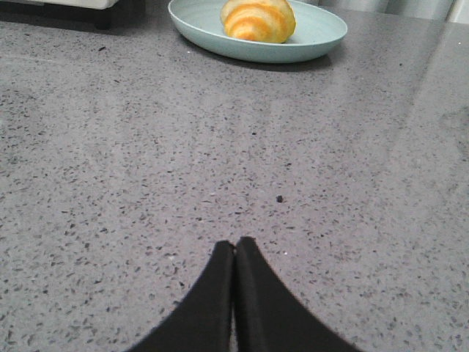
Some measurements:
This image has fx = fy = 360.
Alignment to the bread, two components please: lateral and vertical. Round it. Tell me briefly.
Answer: Shift 3 cm to the right and 8 cm up.
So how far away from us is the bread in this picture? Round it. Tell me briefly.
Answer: It's about 37 cm away.
